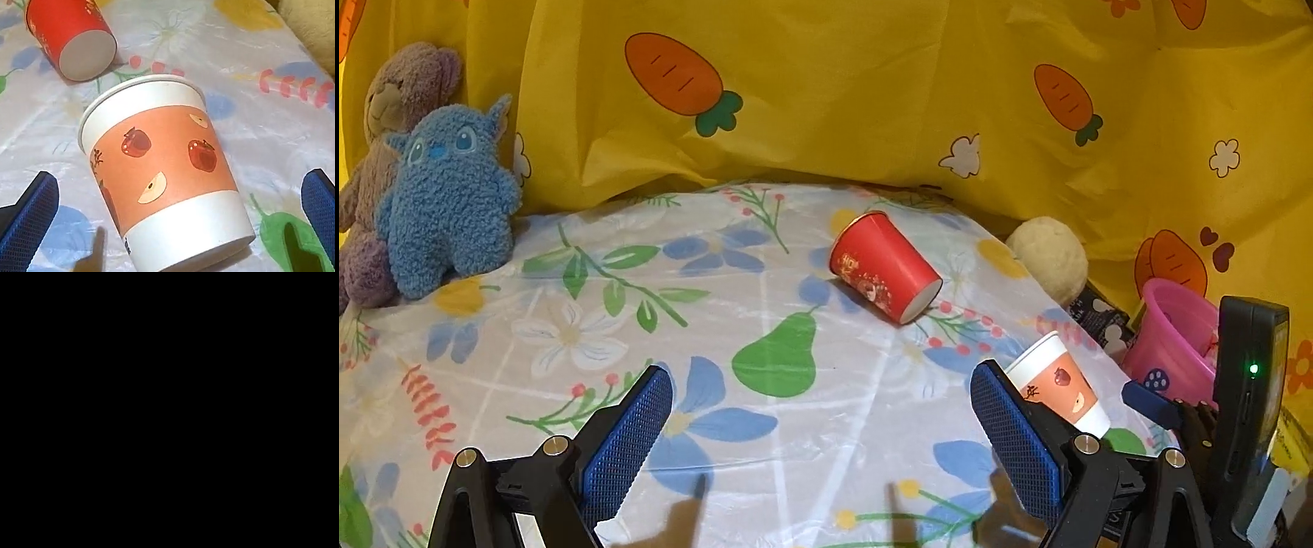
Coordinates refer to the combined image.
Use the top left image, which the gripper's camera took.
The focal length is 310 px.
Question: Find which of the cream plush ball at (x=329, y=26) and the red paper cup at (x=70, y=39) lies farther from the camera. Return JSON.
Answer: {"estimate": "cream plush ball"}

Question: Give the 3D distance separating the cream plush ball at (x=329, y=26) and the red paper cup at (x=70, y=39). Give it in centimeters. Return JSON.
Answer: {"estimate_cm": 28.4}

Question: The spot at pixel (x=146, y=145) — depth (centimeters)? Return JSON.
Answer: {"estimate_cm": 12.5}

